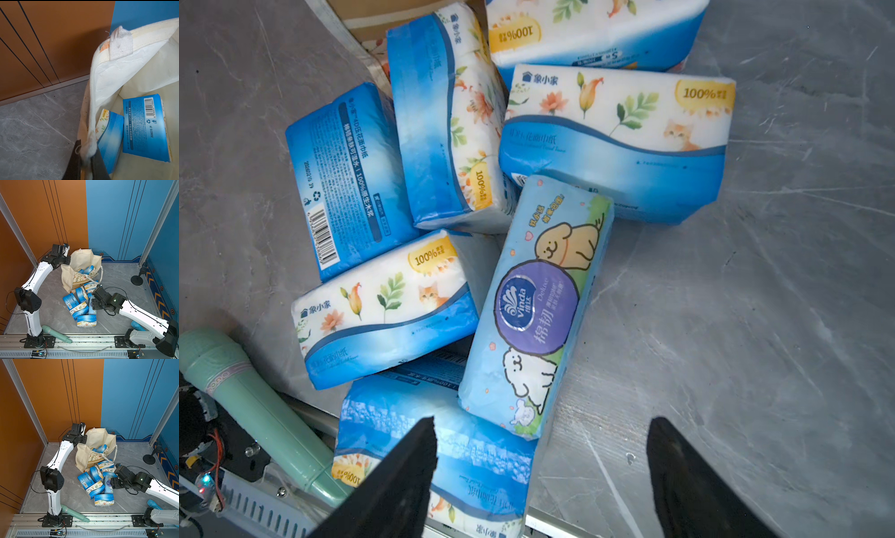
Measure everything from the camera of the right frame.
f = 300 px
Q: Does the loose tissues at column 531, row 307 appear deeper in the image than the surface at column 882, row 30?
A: No.
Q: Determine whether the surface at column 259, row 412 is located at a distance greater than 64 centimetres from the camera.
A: No.
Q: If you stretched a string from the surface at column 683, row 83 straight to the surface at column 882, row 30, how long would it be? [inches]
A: About 8.0 inches.
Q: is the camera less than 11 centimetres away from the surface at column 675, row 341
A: No.
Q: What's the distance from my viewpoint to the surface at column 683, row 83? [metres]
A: Estimated at 0.166 metres.
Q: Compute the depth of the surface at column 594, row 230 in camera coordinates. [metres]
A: Roughly 0.164 metres.
